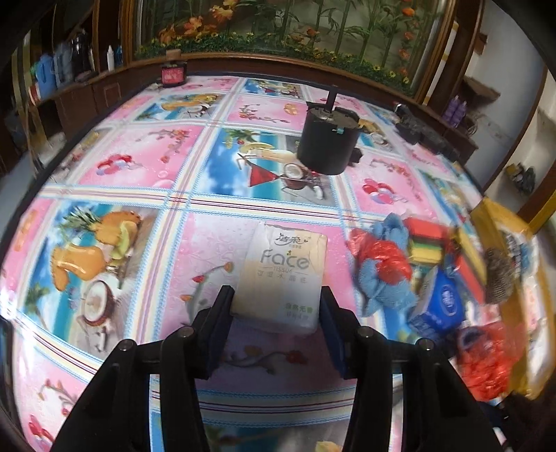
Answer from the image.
- depth difference (the spot at pixel (264, 192) farther than the spot at pixel (378, 276)): 58 mm
- dist the spot at pixel (180, 147) to the spot at pixel (359, 165): 209 mm
- depth excess of the spot at pixel (359, 165) over the spot at pixel (400, 291): 125 mm
